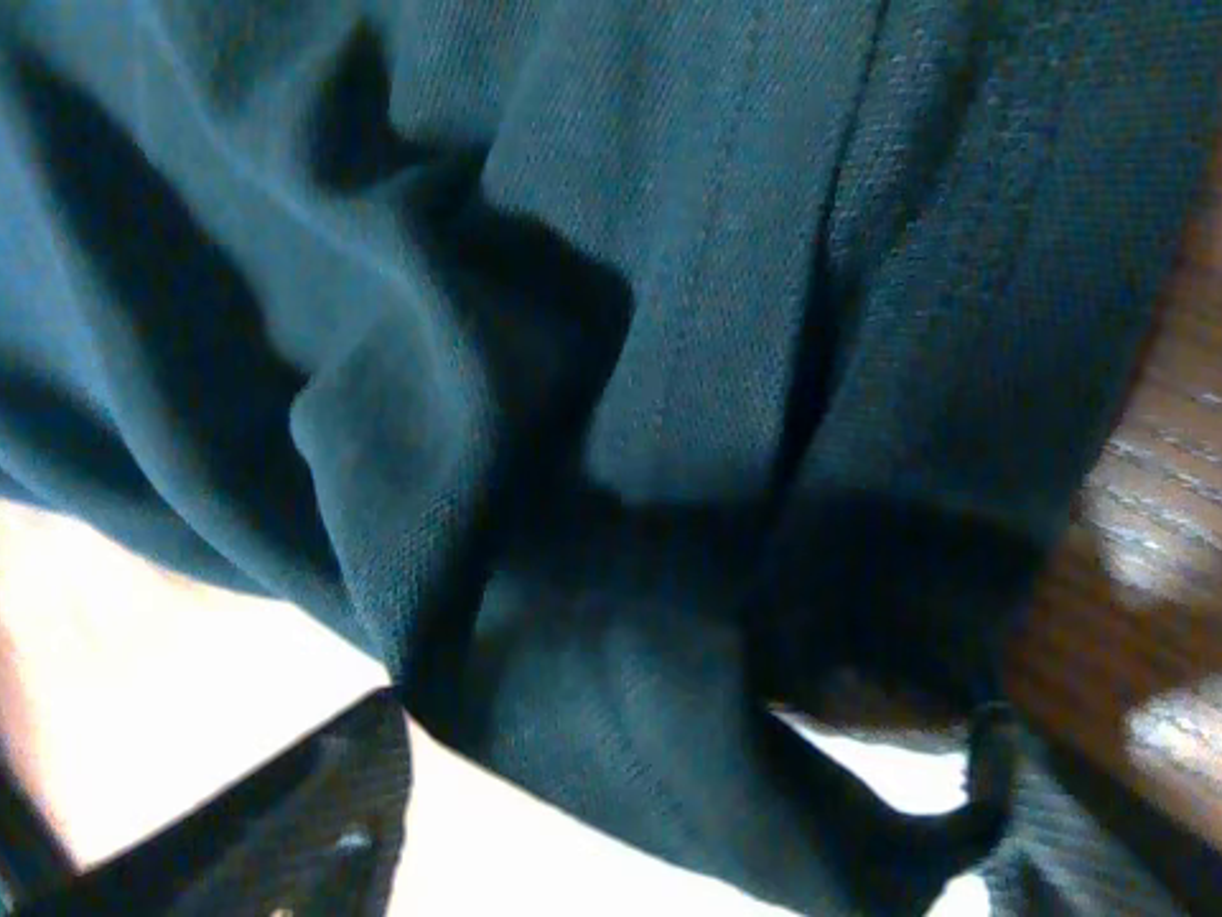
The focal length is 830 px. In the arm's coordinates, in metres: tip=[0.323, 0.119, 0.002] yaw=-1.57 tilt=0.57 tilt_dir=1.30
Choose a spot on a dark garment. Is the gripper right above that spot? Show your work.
Dark garment: at (558, 329)
Going straight down, the gripper lands at: (693, 758)
Error right in the image: about -0.029 m
Error up in the image: about 0.046 m
Image right, in the arm's axes = (cos(yaw), sin(yaw)) = (cos(-1.57), sin(-1.57)) = (0.001, -1.000)
Image up, in the arm's axes = (-sin(yaw), cos(yaw)) = (1.000, 0.001)
Move = error right * image right + error up * image up = -0.029 * (0.001, -1.000) + 0.046 * (1.000, 0.001) = (0.046, 0.029) m
Target = tip + move = (0.323, 0.119) + (0.046, 0.029) = (0.369, 0.148) m
Length of the move = sqrt(0.046^2 + 0.029^2) = 0.054 m
Lined up (within 0.02 m)? 0.054 >= 0.02, so no
